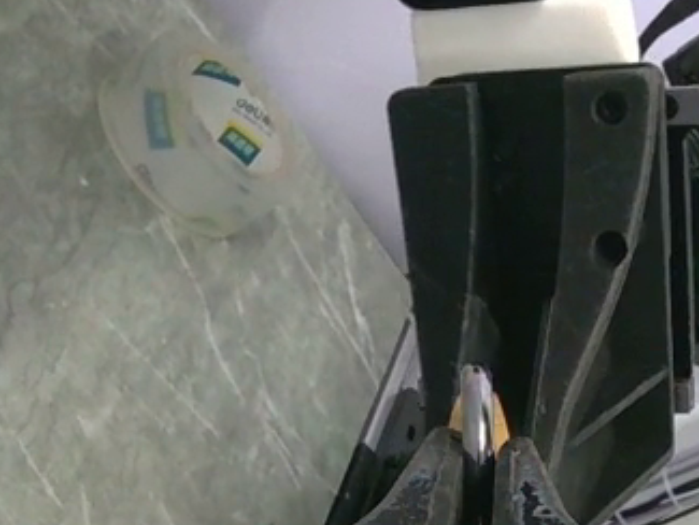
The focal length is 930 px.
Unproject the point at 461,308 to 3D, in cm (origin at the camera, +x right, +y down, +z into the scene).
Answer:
(2.6, 1.1, 21.5)

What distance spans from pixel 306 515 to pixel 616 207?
1.100 feet

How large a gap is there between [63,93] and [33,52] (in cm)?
2.4

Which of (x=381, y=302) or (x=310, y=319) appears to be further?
(x=381, y=302)

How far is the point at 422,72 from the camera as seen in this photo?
25.6cm

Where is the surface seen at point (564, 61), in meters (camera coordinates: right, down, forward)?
(0.055, -0.052, 0.237)

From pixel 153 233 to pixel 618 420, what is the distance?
33.8cm

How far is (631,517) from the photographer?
0.832 metres

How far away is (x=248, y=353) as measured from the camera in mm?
529

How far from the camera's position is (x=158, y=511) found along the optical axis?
41.5 cm

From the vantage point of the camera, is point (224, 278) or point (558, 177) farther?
point (224, 278)

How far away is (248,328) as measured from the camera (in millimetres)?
542

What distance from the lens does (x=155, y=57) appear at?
0.533 m

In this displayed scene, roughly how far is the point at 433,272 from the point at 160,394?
264 millimetres

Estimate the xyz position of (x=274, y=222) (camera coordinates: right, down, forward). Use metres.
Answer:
(-0.045, -0.025, 0.628)

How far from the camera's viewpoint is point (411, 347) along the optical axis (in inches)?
27.68

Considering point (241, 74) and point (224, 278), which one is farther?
point (241, 74)

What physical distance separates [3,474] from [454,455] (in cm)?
28.1

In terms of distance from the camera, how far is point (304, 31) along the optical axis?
76.1cm

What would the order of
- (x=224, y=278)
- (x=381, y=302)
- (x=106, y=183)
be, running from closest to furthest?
(x=106, y=183), (x=224, y=278), (x=381, y=302)

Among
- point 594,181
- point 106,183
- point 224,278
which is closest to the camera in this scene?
point 594,181

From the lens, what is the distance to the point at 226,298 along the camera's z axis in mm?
542

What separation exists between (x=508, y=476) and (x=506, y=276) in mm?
111
